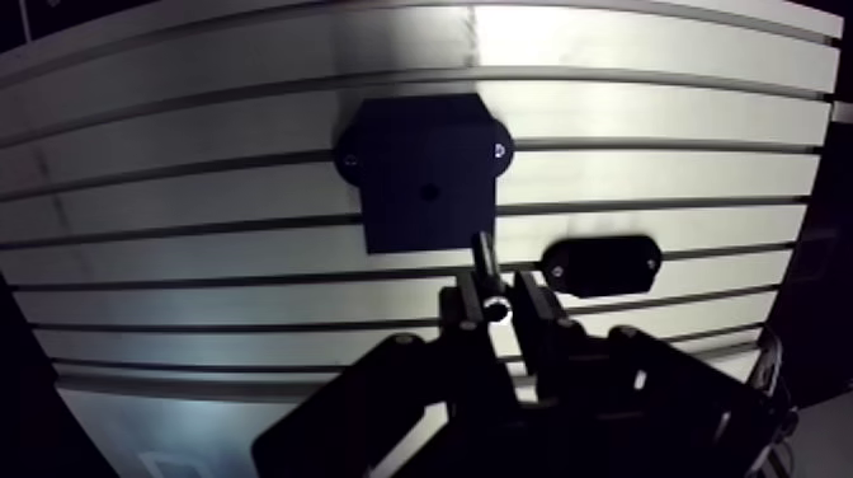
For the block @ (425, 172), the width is 10.8 cm.
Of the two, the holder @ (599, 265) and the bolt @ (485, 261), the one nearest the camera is the bolt.
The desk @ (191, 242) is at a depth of 35.8 cm.
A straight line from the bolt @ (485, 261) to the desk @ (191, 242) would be 26.3 cm long.
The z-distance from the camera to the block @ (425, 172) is 25.6 cm.
